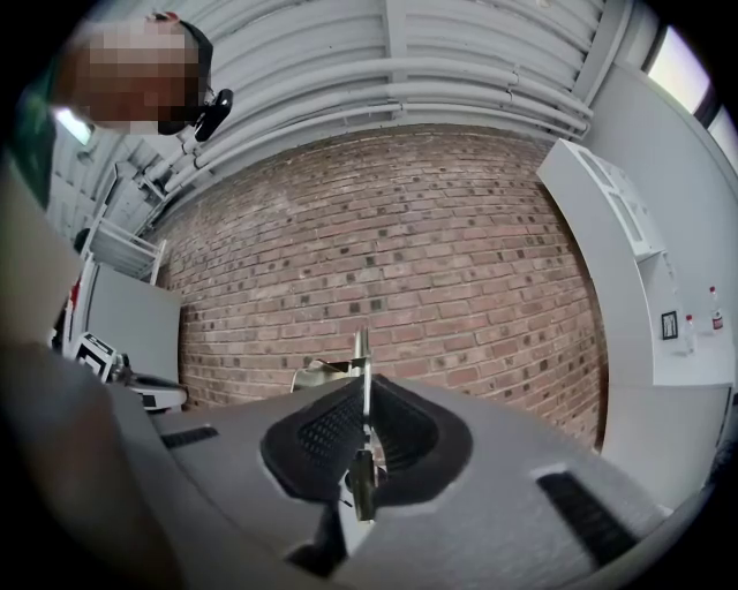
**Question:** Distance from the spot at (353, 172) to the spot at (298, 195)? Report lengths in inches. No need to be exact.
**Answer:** Straight-line distance, the spot at (298, 195) to the spot at (353, 172): 13 in.

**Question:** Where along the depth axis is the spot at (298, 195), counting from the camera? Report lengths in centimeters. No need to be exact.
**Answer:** Looking through the camera, the spot at (298, 195) is about 84 cm away.

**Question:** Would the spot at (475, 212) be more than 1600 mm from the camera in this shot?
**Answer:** No.

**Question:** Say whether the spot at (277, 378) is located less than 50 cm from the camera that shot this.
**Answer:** No.

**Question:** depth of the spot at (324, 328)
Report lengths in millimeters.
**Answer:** From the lens, the spot at (324, 328) is about 627 mm away.

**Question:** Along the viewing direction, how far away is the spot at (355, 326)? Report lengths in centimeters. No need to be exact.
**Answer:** The depth of the spot at (355, 326) is 62 cm.

